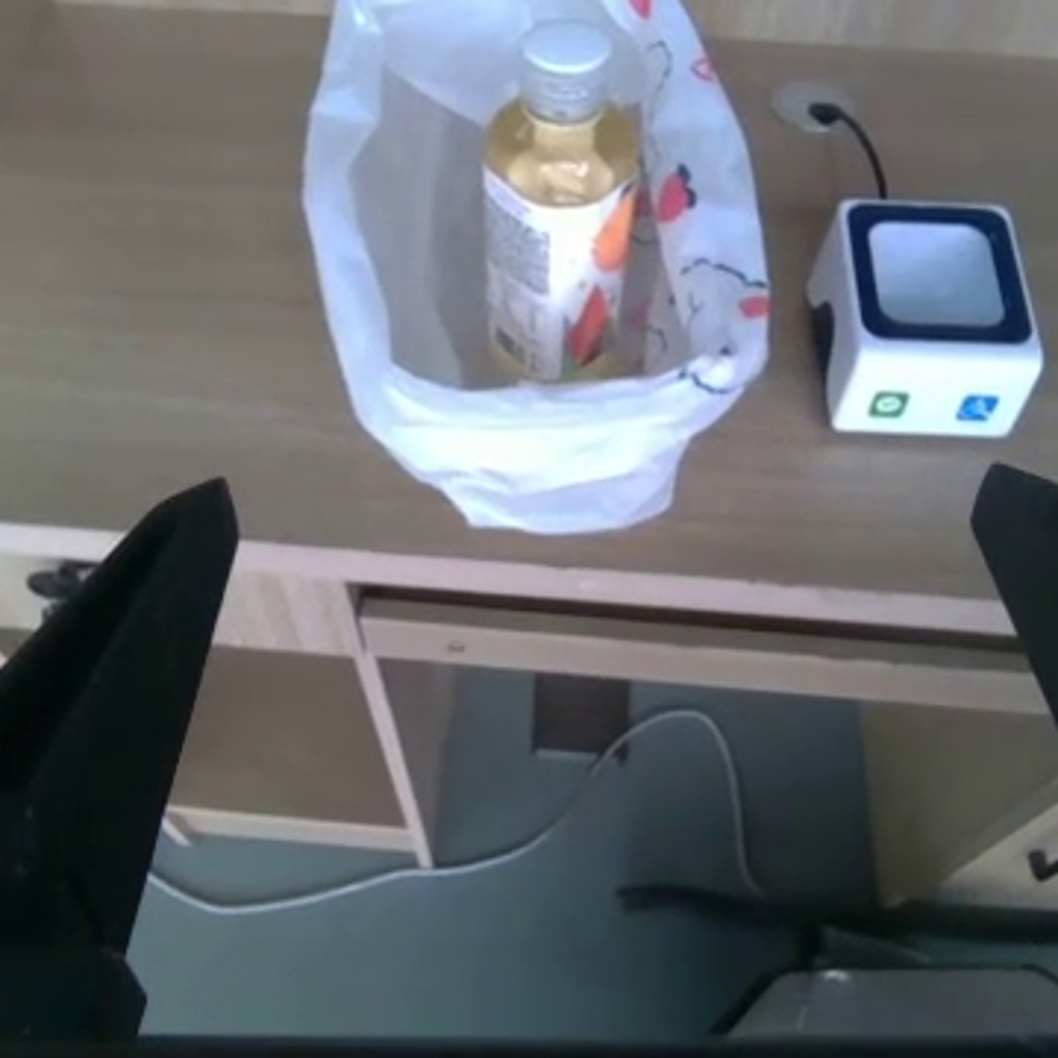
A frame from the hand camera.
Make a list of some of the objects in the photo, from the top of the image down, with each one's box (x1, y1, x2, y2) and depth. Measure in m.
1. white plastic bag: [306, 0, 770, 535], 0.538 m
2. juice bottle: [485, 21, 641, 382], 0.398 m

